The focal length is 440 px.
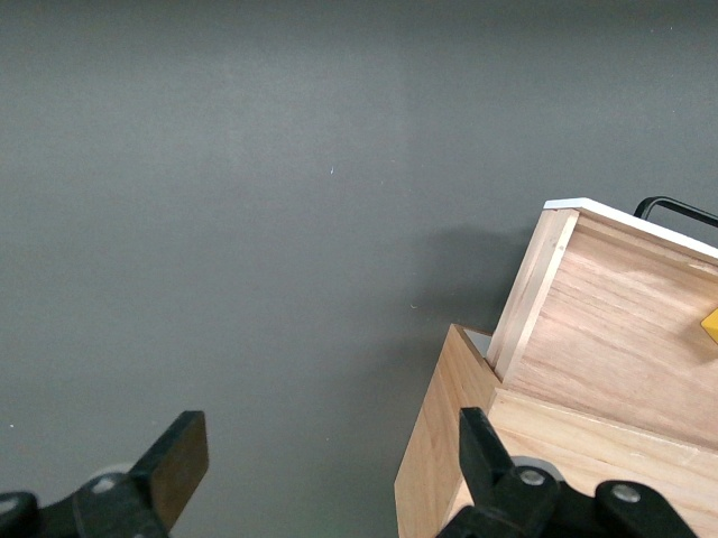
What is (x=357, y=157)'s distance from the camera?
1.780 ft

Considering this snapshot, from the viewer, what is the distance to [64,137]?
542 mm

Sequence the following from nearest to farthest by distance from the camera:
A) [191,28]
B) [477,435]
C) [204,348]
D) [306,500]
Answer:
[477,435] → [191,28] → [204,348] → [306,500]

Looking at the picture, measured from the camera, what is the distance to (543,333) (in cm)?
44.8

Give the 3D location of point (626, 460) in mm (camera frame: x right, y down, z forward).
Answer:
(237, 167, 386)

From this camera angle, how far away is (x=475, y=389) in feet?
1.399

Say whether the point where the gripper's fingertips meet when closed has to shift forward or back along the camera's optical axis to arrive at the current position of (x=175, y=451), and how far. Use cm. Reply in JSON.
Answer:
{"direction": "back", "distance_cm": 3.7}

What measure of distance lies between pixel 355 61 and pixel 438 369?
15.90 inches

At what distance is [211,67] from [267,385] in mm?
417

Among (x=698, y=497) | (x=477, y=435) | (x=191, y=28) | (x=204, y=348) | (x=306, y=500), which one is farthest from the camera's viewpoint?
(x=306, y=500)

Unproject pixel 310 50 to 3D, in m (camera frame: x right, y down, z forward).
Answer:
(-0.063, -0.268, 0.519)

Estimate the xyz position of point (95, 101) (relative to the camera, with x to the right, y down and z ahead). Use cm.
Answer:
(-33.0, -21.3, 53.3)

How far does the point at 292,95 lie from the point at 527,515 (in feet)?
1.730

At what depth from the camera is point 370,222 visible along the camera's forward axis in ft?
1.832

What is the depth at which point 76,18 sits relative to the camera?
1.689 feet

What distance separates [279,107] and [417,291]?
0.955 feet

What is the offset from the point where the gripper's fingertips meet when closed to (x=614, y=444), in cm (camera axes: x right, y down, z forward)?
(23.4, 9.0, 21.9)

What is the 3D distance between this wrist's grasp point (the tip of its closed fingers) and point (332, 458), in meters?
0.508

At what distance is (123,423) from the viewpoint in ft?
2.035

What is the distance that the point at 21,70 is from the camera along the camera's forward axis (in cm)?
52.7

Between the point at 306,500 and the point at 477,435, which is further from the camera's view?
the point at 306,500

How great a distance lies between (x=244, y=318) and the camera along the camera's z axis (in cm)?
58.6

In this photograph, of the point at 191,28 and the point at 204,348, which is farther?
the point at 204,348

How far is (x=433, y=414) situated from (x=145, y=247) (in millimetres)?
429

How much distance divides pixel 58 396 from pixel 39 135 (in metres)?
0.357

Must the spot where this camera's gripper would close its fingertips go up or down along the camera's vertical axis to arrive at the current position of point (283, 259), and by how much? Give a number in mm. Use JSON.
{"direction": "up", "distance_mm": 81}

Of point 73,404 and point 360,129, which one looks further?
point 73,404
